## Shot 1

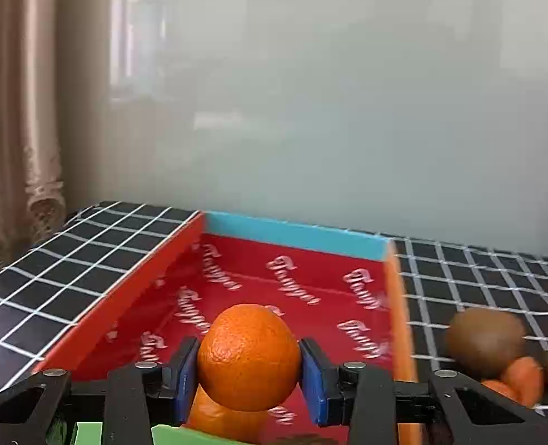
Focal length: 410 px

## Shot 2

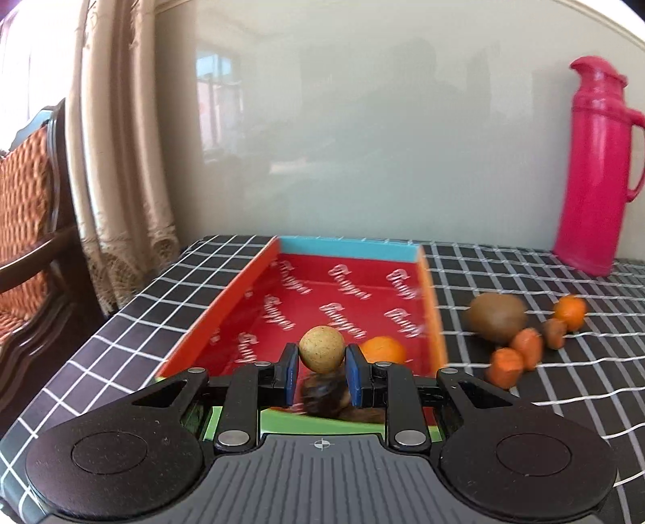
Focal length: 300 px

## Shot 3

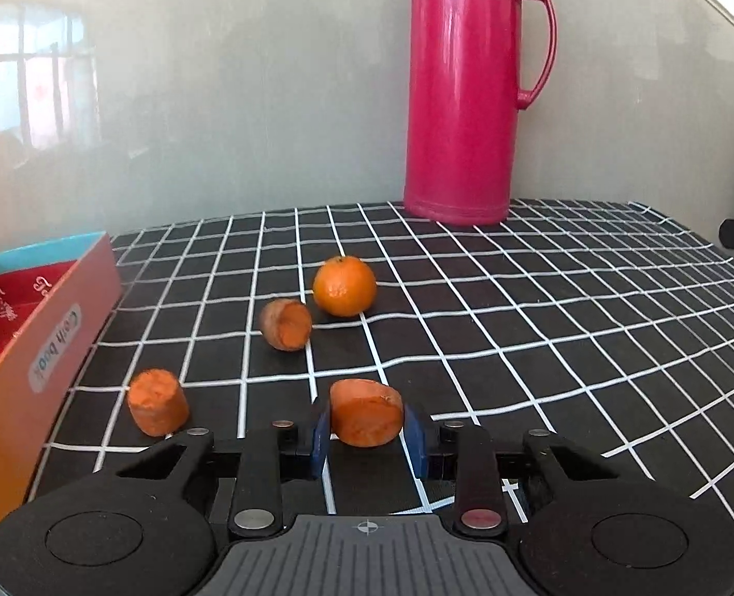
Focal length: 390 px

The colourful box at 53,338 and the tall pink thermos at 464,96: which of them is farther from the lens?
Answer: The tall pink thermos.
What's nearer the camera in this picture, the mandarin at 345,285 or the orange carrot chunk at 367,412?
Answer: The orange carrot chunk.
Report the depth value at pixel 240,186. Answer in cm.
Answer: 46.6 centimetres.
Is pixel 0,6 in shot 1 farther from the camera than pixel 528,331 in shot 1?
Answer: Yes.
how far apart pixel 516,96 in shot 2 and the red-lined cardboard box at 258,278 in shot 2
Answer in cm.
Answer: 51.8 centimetres.
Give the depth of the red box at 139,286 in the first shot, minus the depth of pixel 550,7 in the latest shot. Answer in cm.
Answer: -4.1 centimetres.
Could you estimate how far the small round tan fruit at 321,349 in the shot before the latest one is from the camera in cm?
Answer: 12.6 centimetres.
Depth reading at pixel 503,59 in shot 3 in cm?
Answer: 33.9 centimetres.
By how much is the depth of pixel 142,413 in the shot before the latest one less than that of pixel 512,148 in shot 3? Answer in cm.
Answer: 34.2 centimetres.
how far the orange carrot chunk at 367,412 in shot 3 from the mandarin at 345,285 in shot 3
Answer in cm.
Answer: 12.5 centimetres.
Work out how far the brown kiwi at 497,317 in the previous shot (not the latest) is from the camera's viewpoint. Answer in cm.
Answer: 23.7 centimetres.
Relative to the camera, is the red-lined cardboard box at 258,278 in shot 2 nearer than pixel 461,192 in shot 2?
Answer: Yes.
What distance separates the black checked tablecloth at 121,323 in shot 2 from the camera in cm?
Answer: 29.3 centimetres.
